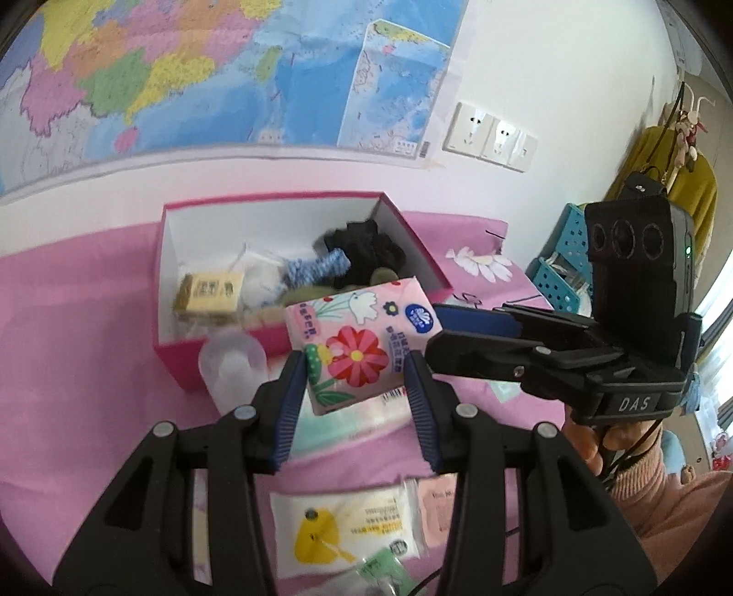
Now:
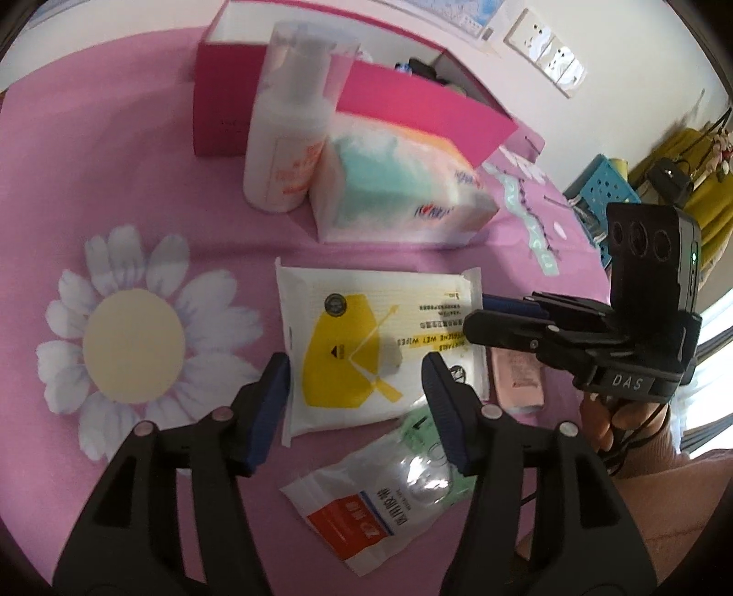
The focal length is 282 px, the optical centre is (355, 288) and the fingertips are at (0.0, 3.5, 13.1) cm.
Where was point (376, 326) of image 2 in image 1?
[337, 523]
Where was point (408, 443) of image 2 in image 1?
[363, 576]
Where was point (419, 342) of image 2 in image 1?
[366, 530]
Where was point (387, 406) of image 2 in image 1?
[347, 564]
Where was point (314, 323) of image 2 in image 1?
[299, 525]
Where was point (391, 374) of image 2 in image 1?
[348, 547]
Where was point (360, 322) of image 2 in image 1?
[326, 521]
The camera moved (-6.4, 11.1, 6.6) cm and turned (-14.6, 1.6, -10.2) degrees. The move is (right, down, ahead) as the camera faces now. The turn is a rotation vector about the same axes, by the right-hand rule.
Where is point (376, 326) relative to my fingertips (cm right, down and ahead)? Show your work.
Same point in image 1: (337, 523)
Lens distortion: too large to triangulate
Depth ≈ 13.5 cm
Right of the camera = (x - centre x) × depth / focal length = (376 - 355) × 13.5 / 282 = 1.0 cm
Down from the camera = (y - centre y) × depth / focal length = (326 - 288) × 13.5 / 282 = 1.8 cm
Offset = (right, down, depth) - fingertips = (1.0, 1.8, 13.5) - (0.0, 3.5, 13.1) = (1.0, -1.7, 0.4) cm
Between the fingers? maybe
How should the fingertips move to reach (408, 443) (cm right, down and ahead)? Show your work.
Same point in image 1: (363, 576)
Lens distortion: too large to triangulate
Depth ≈ 12.7 cm
Right of the camera ≈ 2.7 cm
Down from the camera ≈ 8.0 cm
Offset = (right, down, depth) - fingertips = (2.7, 8.0, 12.7) - (0.0, 3.5, 13.1) = (2.7, 4.5, -0.4) cm
Between the fingers? no
